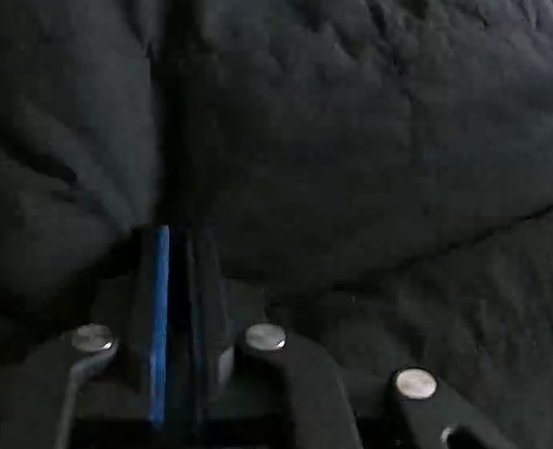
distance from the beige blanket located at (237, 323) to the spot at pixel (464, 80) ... Not visible.
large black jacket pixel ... (313, 31)
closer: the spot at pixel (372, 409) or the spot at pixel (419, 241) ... The spot at pixel (372, 409).
